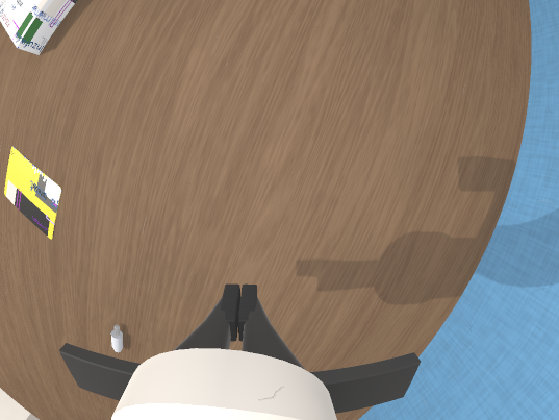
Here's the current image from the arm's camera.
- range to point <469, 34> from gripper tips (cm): 27.5
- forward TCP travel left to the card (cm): 4.3
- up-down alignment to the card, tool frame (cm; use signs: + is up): +5.1
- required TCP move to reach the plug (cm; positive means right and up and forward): -12.2, -8.4, +3.7
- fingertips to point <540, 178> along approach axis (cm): 4.6
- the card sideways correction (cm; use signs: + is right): -19.6
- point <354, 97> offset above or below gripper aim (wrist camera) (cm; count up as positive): +11.3
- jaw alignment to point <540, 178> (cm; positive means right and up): +34.9, +6.3
